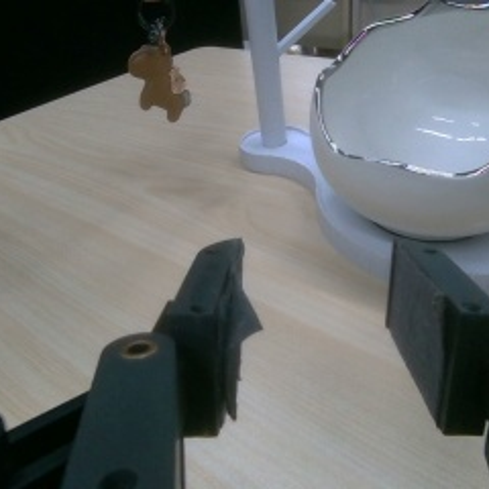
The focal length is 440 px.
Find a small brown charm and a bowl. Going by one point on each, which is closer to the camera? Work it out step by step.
Small brown charm: at (149, 66), depth ≈ 31.4 cm
Bowl: at (453, 111), depth ≈ 26.8 cm
Compare the depths: 26.8 < 31.4
Closer to the camera: bowl
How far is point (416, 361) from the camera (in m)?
0.09
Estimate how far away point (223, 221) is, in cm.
29.8
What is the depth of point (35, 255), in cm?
28.6
